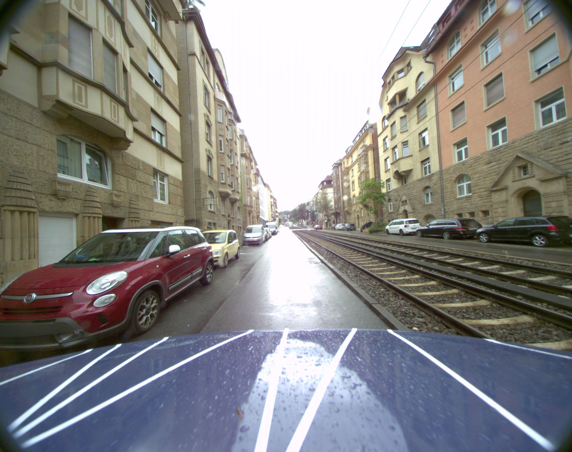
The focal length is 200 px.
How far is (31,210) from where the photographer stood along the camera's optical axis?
5.26 meters

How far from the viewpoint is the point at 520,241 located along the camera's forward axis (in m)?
10.0

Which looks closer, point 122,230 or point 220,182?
point 122,230

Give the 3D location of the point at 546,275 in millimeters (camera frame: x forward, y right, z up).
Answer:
(5335, 6887, -1243)

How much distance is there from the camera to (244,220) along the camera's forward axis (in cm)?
3171

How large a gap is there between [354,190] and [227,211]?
33.2 metres

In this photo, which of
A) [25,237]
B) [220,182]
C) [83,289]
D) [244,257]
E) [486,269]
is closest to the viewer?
[83,289]

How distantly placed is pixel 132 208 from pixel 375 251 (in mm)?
11826

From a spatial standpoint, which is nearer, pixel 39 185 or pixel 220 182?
pixel 39 185

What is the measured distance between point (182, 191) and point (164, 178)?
185 inches

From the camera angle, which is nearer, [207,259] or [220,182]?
[207,259]

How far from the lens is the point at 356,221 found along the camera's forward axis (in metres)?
46.2

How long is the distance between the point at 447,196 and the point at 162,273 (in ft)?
81.6

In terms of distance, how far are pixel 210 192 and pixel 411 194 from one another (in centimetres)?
2412

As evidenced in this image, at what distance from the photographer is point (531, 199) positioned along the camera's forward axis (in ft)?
44.9

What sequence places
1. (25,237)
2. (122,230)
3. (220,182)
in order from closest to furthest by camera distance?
(25,237)
(122,230)
(220,182)

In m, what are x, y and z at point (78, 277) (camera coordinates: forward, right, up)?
(2.93, -3.05, -0.72)

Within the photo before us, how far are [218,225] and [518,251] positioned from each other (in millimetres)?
20493

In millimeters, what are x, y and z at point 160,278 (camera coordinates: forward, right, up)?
(3494, -2210, -879)

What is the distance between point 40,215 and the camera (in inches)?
221

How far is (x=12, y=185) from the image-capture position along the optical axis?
16.4 feet

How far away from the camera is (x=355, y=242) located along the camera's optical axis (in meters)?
18.0

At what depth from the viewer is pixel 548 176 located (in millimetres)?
12216
